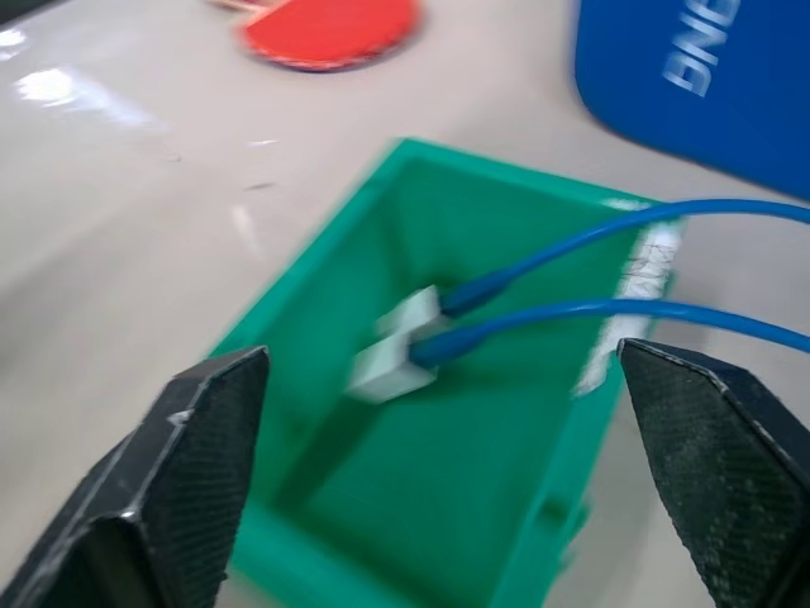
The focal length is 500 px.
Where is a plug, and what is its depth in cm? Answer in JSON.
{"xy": [384, 374], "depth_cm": 19.3}
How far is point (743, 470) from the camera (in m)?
0.066
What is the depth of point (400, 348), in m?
0.192
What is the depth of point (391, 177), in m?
0.201
